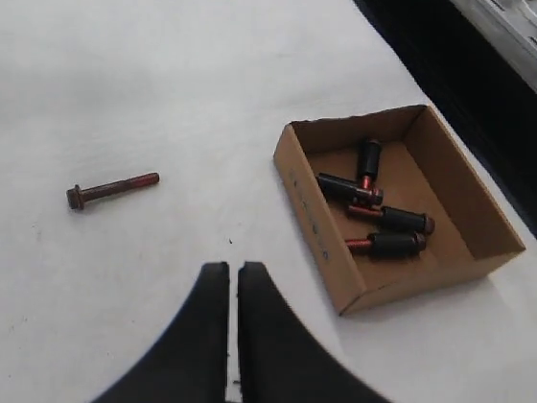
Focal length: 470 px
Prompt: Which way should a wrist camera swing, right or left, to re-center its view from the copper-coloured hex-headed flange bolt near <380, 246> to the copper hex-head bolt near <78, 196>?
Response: left

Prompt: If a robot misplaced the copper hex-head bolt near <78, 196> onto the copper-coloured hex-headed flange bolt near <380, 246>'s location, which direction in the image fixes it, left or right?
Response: left

